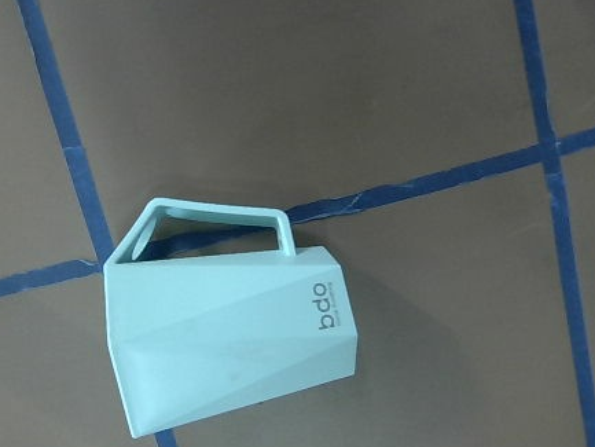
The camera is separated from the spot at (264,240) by 0.34 m.
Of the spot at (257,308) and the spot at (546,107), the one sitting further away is the spot at (546,107).
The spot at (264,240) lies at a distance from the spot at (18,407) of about 0.16 m.
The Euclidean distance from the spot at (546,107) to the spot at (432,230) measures 0.09 m.
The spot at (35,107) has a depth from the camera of 0.31 m.
